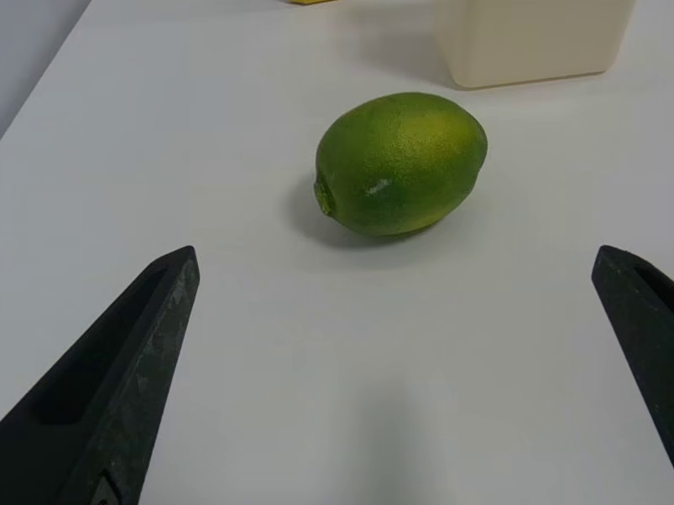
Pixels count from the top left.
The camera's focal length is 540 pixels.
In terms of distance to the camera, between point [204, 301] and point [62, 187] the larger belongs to point [62, 187].
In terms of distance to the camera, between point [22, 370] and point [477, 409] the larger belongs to point [22, 370].
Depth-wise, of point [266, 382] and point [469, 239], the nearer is point [266, 382].
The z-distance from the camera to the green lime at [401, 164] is twenty-five centimetres.
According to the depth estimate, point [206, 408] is twenty-four centimetres from the camera.
